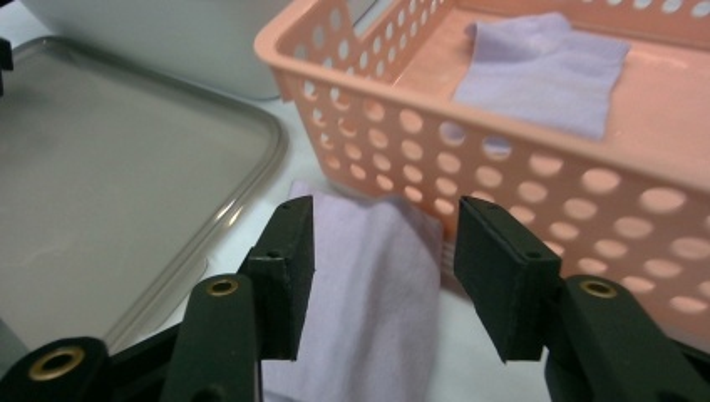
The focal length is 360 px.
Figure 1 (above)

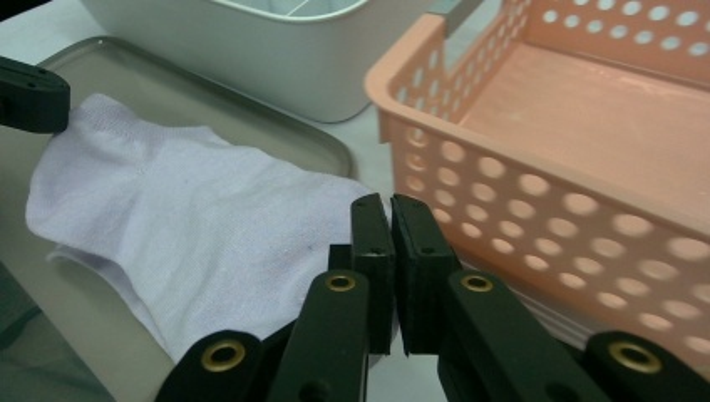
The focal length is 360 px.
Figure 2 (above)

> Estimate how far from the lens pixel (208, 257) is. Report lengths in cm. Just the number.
13.0
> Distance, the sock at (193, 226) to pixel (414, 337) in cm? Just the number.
10.7
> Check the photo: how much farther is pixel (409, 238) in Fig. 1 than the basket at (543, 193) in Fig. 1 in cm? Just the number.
4.1
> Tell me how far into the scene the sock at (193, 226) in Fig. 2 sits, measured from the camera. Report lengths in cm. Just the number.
14.8
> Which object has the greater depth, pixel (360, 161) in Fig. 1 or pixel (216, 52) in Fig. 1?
pixel (216, 52) in Fig. 1
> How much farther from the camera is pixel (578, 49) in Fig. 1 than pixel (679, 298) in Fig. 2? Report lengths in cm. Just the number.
9.7
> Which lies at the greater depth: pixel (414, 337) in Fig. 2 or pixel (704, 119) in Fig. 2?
pixel (704, 119) in Fig. 2
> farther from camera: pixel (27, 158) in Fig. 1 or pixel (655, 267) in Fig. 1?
pixel (27, 158) in Fig. 1
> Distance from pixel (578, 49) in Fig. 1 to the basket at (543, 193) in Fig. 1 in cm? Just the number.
15.2
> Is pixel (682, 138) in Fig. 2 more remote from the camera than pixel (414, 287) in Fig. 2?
yes
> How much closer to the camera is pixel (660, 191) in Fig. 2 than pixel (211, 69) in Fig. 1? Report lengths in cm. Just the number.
4.7
